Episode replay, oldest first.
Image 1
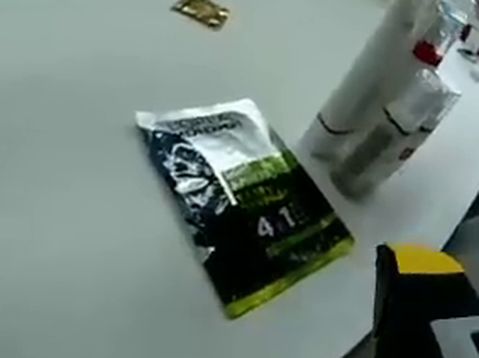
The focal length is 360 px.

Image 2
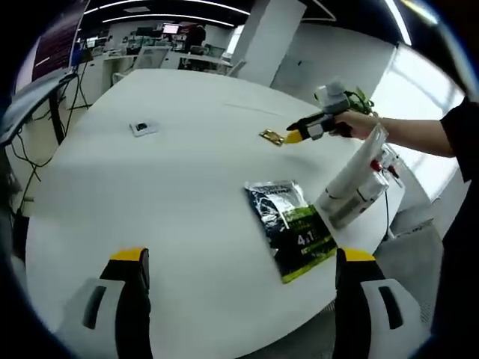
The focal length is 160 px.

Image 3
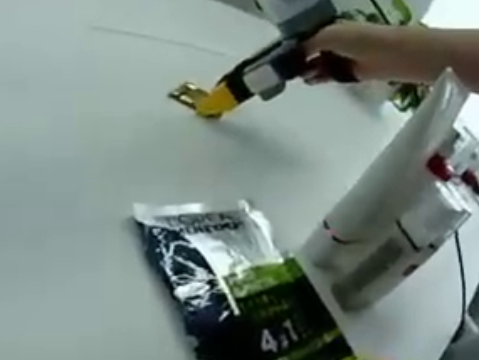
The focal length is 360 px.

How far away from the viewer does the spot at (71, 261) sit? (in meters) 0.179
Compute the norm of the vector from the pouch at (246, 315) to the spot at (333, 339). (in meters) 0.075
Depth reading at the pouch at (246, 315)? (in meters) 0.212
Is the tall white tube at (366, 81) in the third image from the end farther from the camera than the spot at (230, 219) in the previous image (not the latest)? Yes
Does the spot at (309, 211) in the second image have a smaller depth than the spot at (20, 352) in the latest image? No
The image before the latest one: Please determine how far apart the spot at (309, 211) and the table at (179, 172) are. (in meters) 0.220
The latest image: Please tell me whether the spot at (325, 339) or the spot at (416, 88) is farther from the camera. spot at (416, 88)
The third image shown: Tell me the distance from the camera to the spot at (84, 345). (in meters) 0.149
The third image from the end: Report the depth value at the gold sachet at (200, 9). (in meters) 0.399
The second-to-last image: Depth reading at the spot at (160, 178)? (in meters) 0.208
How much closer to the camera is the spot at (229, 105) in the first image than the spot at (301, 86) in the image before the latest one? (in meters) 2.399
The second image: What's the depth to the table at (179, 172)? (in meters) 0.228
